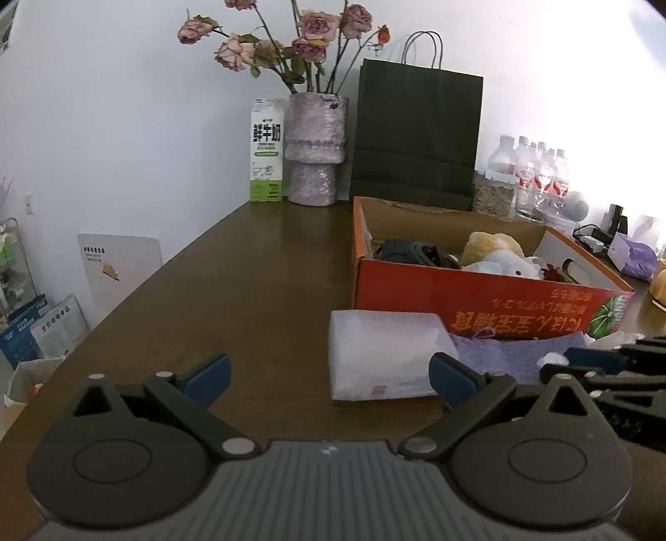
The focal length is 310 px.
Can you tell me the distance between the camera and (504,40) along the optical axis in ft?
1.651

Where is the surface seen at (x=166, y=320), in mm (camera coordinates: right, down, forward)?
(-159, 41, 270)

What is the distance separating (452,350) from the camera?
0.202 m

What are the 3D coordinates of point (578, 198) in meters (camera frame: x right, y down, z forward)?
(0.650, -0.210, 0.604)

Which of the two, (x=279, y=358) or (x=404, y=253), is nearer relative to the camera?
(x=279, y=358)

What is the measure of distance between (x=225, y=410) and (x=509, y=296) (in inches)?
9.50

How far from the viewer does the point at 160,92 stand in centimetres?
65.2

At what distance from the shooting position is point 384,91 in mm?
533

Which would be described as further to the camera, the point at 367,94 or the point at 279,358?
the point at 367,94

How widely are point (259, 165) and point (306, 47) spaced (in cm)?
28.1

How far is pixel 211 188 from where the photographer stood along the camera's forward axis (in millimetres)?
771

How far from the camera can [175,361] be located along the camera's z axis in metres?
0.224

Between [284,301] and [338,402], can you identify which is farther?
[284,301]

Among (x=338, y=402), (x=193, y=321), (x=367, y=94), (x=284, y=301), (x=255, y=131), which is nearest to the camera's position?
(x=338, y=402)

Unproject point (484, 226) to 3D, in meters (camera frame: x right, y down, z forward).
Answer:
(0.238, -0.080, 0.435)

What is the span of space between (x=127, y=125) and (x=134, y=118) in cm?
3.3

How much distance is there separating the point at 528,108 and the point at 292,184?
624mm

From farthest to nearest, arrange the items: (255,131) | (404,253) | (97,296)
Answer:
(97,296), (255,131), (404,253)

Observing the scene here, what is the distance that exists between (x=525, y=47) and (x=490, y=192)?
434 mm

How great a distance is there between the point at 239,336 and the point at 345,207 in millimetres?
458

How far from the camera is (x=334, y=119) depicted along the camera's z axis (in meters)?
0.565

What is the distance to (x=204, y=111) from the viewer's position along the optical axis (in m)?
0.676

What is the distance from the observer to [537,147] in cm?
60.1
